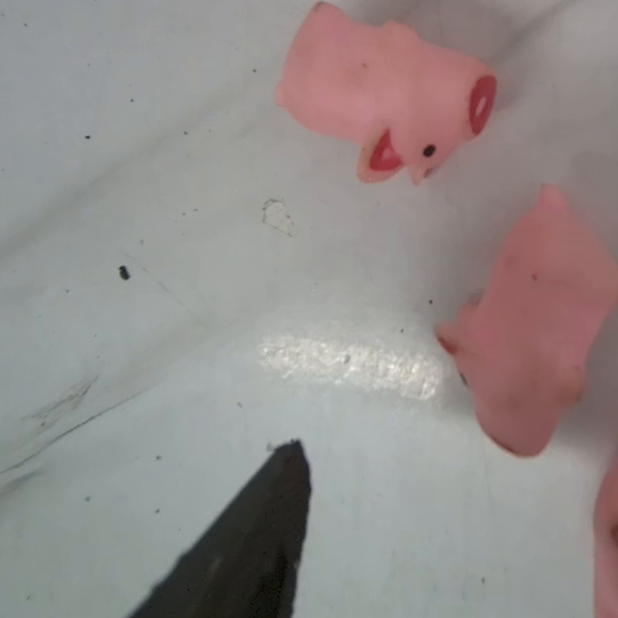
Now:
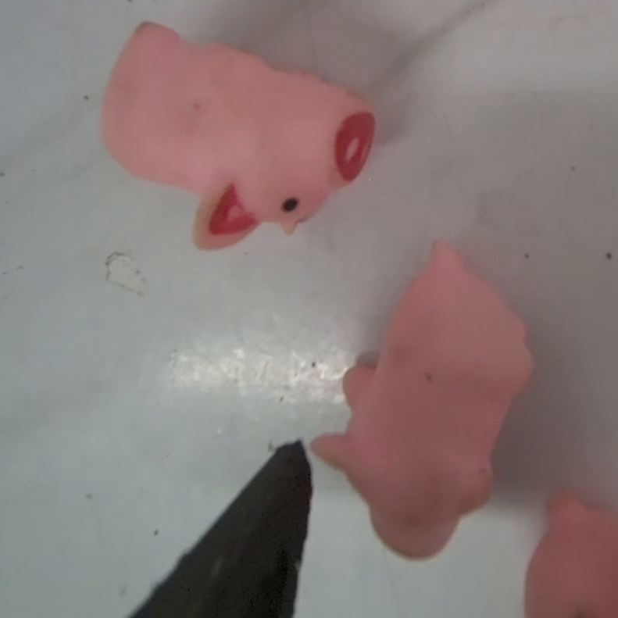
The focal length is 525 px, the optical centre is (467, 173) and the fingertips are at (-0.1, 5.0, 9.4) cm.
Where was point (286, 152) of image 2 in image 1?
[431, 105]
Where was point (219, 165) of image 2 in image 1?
[379, 113]
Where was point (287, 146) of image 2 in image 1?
[432, 99]
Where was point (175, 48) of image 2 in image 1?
[344, 21]
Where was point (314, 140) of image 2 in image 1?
[453, 95]
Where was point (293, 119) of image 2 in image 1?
[438, 77]
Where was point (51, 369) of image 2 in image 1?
[215, 295]
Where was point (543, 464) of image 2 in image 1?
out of view
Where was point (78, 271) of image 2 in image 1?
[240, 214]
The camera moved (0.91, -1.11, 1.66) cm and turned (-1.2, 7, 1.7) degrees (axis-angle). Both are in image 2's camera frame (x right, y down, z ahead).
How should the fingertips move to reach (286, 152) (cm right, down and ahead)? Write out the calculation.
Same point in image 1: (431, 105)
Lens distortion: small
With the camera's turn undone = (431, 105) rotated by (1.2, -7, -1.7) degrees = (363, 95)
Shift in x = 363 - 286 = 77 px
Pixels from centre = 363 - 467 = -104 px
Depth = (focal length * move right - pixels from centre * move ahead) / shift = (525 * 0.91 - (-104) * 1.66) / 77 = (477.75 - (-172.64)) / 77 = 650.39 / 77 = 8.4 cm
Right of the camera = (x - centre x) * depth / focal length = (286 - 467) * 8.4 / 525 = -2.9 cm
Down from the camera = (y - centre y) * depth / focal length = (152 - 173) * 8.4 / 525 = -0.3 cm
Offset = (right, down, depth) - fingertips = (-2.9, -0.3, 8.4) - (-0.1, 5.0, 9.4) = (-2.8, -5.3, -1.0) cm
Would the fingertips close on that exact spot? no
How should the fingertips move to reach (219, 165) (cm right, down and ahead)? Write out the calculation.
Same point in image 1: (379, 113)
Lens distortion: small
With the camera's turn undone = (379, 113) rotated by (1.2, -7, -1.7) degrees = (309, 104)
Shift in x = 309 - 219 = 90 px
Pixels from centre = 309 - 467 = -158 px
Depth = (focal length * move right - pixels from centre * move ahead) / shift = (525 * 0.91 - (-158) * 1.66) / 90 = (477.75 - (-262.28)) / 90 = 740.03 / 90 = 8.2 cm
Right of the camera = (x - centre x) * depth / focal length = (219 - 467) * 8.2 / 525 = -3.9 cm
Down from the camera = (y - centre y) * depth / focal length = (165 - 173) * 8.2 / 525 = -0.1 cm
Offset = (right, down, depth) - fingertips = (-3.9, -0.1, 8.2) - (-0.1, 5.0, 9.4) = (-3.8, -5.1, -1.2) cm
Would the fingertips close on that exact spot? no
